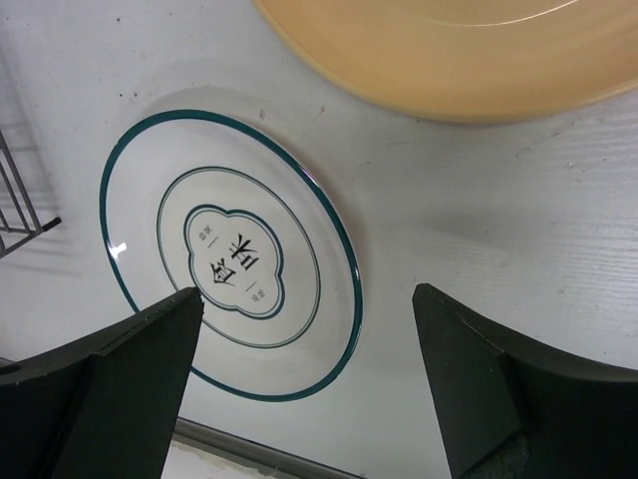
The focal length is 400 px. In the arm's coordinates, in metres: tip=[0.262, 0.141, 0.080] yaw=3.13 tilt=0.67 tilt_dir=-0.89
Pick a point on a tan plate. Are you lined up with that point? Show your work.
Tan plate: at (460, 60)
Where the gripper would land if lowered straight down: (361, 243)
Gap right in the image ≈ 0.041 m
Gap up in the image ≈ 0.080 m
Image right, in the arm's axes = (cos(yaw), sin(yaw)) = (cos(3.13), sin(3.13)) = (-1.000, 0.012)
Image up, in the arm's axes = (-sin(yaw), cos(yaw)) = (-0.012, -1.000)
Move = gap right × image right + gap up × image up = 0.041 × (-1.000, 0.012) + 0.080 × (-0.012, -1.000) = (-0.042, -0.080) m
Target = tip + move = (0.262, 0.141) + (-0.042, -0.080) = (0.220, 0.061) m
Distance to move = √((-0.042)² + (-0.080)²) = 0.090 m
Lined up (within 0.02 m)? 0.090 ≥ 0.02, so no
